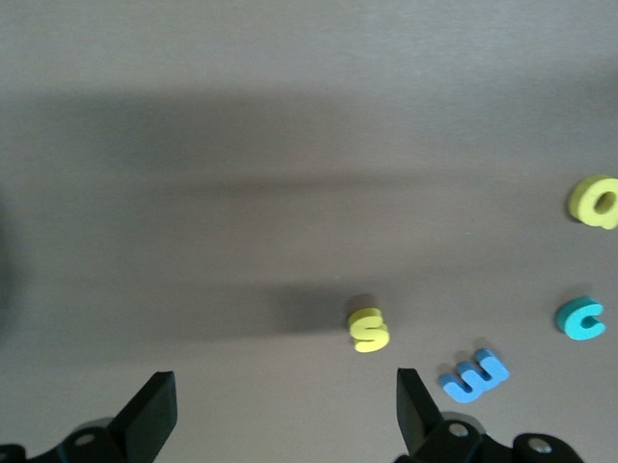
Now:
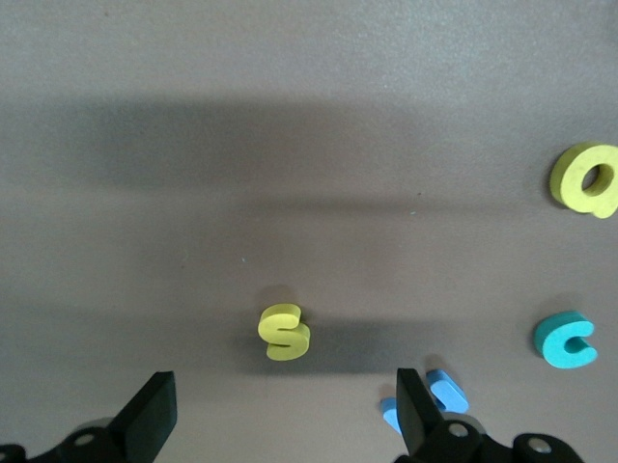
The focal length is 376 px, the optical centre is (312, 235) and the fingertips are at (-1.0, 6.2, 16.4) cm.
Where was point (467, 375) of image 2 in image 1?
[507, 351]
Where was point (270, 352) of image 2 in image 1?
[358, 346]
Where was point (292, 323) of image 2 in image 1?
[376, 323]
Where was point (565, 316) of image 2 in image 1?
[580, 301]
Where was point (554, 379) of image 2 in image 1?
[574, 349]
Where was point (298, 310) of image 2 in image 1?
[379, 312]
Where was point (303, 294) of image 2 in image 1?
[382, 299]
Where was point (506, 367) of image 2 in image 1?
[536, 343]
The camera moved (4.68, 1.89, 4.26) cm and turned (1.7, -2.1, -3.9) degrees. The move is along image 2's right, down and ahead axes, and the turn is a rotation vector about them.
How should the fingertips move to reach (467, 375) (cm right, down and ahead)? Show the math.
In image 1: (507, 351)
Lens distortion: small
Corrected for the turn = (507, 351) rotated by (-1.7, 2.1, 3.9) degrees = (518, 380)
Shift in x = 518 − 467 = 51 px
Pixels from centre = 518 − 312 = 206 px
Depth = (focal length × move right − pixels from centre × move ahead) / shift = (376 × 4.68 − 206 × 4.26) / 51 = (1759.68 − 877.56) / 51 = 882.12 / 51 = 17.3 cm
Right of the camera = (x − centre x) × depth / focal length = (467 − 312) × 17.3 / 376 = 7.1 cm
Down from the camera = (y − centre y) × depth / focal length = (375 − 235) × 17.3 / 376 = 6.4 cm
Offset = (right, down, depth) − fingertips = (7.1, 6.4, 17.3) − (-1.0, 6.2, 16.4) = (8.1, 0.2, 0.9) cm
Between the fingers? no
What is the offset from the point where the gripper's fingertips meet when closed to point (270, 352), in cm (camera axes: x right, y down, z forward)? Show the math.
In image 1: (358, 346)
Lens distortion: small
Corrected for the turn = (358, 346) rotated by (-1.7, 2.1, 3.9) degrees = (364, 362)
Shift in x = 364 − 270 = 94 px
Pixels from centre = 364 − 312 = 52 px
Depth = (focal length × move right − pixels from centre × move ahead) / shift = (376 × 4.68 − 52 × 4.26) / 94 = (1759.68 − 221.52) / 94 = 1538.16 / 94 = 16.4 cm
Right of the camera = (x − centre x) × depth / focal length = (270 − 312) × 16.4 / 376 = -1.8 cm
Down from the camera = (y − centre y) × depth / focal length = (352 − 235) × 16.4 / 376 = 5.1 cm
Offset = (right, down, depth) − fingertips = (-1.8, 5.1, 16.4) − (-1.0, 6.2, 16.4) = (-0.8, -1.1, 0.0) cm
Between the fingers? maybe
